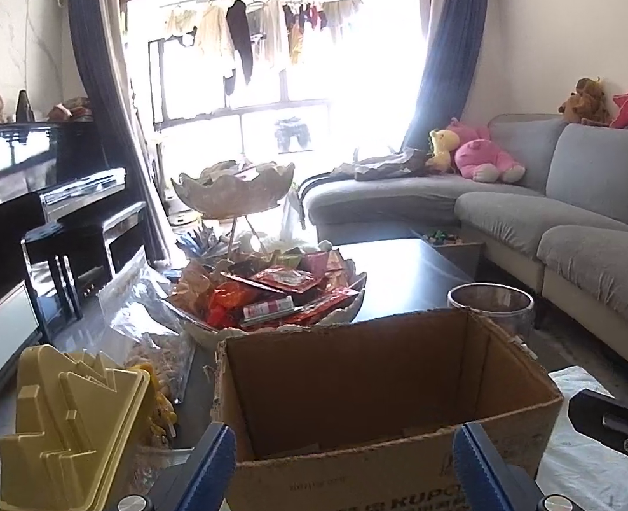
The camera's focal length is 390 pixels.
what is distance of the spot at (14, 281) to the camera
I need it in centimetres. Estimated at 126.5cm.
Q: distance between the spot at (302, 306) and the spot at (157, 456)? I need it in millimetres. My estimate is 260mm.
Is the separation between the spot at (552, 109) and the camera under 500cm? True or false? true
